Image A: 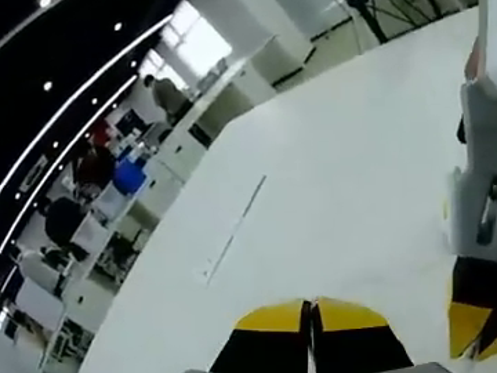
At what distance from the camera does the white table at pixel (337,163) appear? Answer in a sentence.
I'd say 507 millimeters.
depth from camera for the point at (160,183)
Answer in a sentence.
I'd say 2585 millimeters.
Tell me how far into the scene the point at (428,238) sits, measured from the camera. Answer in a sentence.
It's 277 millimeters away.
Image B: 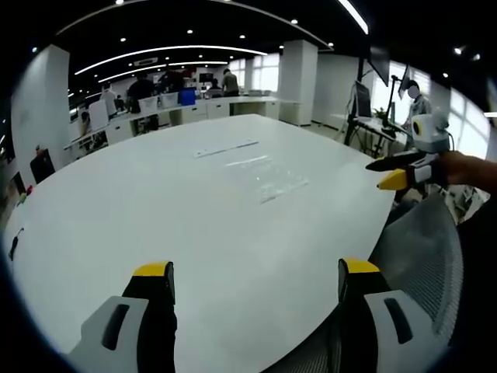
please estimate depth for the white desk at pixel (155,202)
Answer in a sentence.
It's roughly 355 millimeters from the lens.
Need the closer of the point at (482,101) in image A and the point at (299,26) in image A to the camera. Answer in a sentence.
The point at (482,101) in image A is closest.
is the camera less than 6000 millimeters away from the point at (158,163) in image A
yes
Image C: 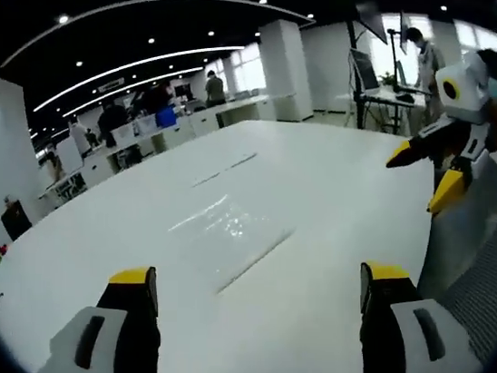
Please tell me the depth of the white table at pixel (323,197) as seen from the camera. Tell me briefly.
Estimated at 284 millimeters.
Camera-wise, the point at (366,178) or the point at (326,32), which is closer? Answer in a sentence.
The point at (366,178) is nearer.
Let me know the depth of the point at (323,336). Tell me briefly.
Roughly 143 millimeters from the viewpoint.
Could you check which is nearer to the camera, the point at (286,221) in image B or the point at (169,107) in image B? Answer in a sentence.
It's the point at (286,221) in image B.
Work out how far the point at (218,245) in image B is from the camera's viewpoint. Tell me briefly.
Roughly 274 millimeters from the viewpoint.
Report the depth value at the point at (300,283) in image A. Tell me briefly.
388 millimeters.
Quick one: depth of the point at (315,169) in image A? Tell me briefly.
550 millimeters, roughly.
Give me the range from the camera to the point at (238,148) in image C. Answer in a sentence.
The camera is 528 millimeters from the point at (238,148) in image C.
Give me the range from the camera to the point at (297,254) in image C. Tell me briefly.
Close to 233 millimeters.
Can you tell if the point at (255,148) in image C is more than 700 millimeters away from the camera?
no
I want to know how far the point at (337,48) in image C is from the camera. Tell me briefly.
Depth: 2682 millimeters.
